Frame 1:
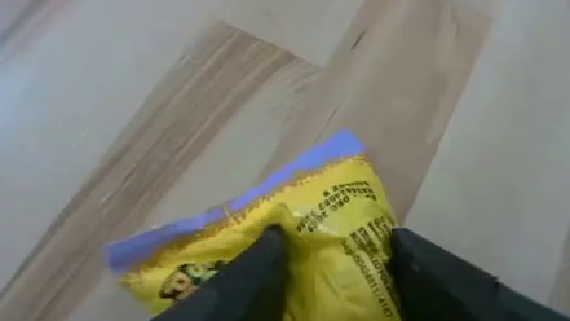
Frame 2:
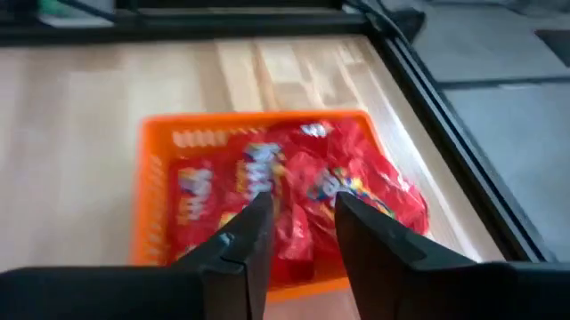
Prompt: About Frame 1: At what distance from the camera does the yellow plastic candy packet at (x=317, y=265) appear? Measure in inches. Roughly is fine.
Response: roughly 4 inches

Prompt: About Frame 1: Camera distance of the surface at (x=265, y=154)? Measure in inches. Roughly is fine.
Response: roughly 4 inches

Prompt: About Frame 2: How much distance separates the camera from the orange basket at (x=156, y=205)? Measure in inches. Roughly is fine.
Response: roughly 6 inches

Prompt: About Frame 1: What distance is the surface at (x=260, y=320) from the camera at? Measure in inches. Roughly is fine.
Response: roughly 3 inches

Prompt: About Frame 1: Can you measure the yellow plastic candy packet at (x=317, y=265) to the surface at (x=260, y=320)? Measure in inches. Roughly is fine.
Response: roughly 1 inch

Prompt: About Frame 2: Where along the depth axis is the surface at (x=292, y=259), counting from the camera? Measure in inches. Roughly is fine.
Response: roughly 5 inches

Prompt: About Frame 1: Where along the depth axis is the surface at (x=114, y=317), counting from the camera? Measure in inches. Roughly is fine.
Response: roughly 4 inches

